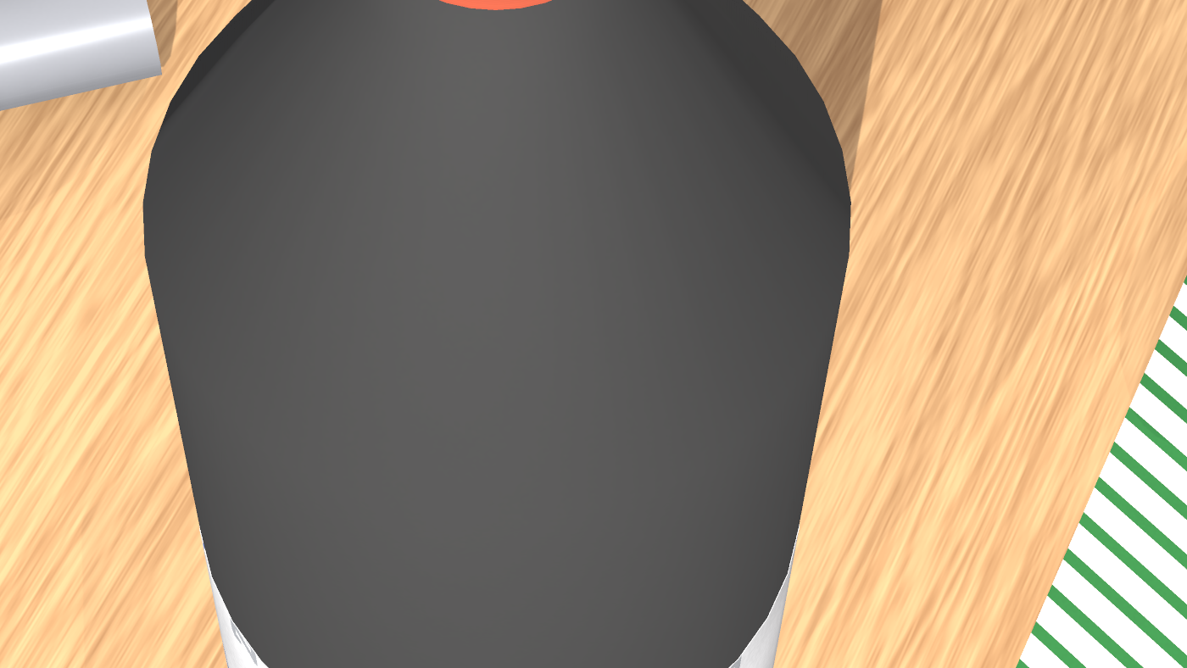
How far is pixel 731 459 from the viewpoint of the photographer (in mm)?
374

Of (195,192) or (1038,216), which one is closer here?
(195,192)

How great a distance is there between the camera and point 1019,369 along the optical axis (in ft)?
2.105

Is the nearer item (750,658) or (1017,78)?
(750,658)

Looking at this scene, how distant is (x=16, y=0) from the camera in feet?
2.130

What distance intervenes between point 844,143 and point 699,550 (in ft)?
0.945

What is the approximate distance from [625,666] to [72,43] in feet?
0.931

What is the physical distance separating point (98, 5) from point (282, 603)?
270 mm

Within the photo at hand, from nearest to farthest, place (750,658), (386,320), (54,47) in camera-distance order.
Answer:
(386,320)
(750,658)
(54,47)

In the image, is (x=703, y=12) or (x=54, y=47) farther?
(x=54, y=47)

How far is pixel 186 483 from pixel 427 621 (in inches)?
9.48

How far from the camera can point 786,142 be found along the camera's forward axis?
14.57 inches

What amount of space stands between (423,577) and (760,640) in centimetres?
8.3

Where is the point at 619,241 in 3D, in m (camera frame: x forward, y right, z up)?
(0.348, 0.003, 0.010)

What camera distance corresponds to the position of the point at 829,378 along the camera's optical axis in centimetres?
64.0

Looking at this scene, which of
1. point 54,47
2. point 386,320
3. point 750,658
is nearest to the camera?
point 386,320

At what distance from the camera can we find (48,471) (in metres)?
0.625

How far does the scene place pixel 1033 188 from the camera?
0.663 m

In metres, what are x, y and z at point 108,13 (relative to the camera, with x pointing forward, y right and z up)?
(0.650, -0.101, 0.067)

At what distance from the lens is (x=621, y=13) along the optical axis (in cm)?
33.6

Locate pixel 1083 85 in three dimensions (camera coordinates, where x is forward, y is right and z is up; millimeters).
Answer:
(677, 107, 54)

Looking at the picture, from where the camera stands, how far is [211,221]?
36.5 centimetres

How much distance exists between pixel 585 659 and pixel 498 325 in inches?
2.77
